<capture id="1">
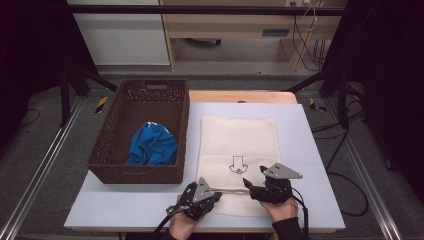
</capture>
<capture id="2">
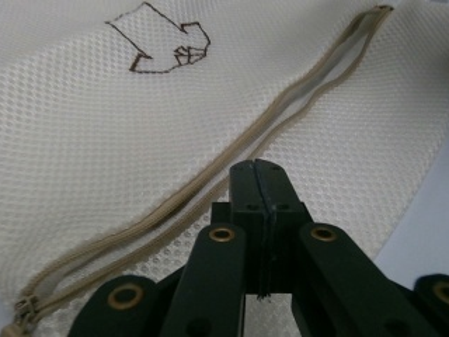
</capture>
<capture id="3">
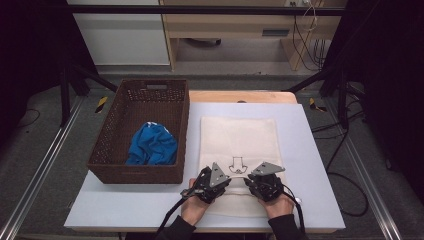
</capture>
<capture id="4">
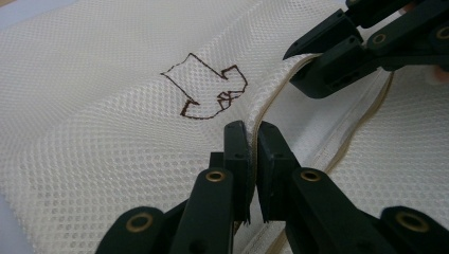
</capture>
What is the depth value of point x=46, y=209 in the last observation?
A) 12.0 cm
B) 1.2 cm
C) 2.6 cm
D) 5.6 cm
A
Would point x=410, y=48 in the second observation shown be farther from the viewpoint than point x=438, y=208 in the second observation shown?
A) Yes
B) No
A
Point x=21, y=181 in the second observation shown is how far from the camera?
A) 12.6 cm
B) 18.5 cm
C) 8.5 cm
A
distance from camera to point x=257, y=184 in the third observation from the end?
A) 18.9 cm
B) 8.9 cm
B
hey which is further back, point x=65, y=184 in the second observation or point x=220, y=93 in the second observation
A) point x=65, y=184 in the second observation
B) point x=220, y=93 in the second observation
B
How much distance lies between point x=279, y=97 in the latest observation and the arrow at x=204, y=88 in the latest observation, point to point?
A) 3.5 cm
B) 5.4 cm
B
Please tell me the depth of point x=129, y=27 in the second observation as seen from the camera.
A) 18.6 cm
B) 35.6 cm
A
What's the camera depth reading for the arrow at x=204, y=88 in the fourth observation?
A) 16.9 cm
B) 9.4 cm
A
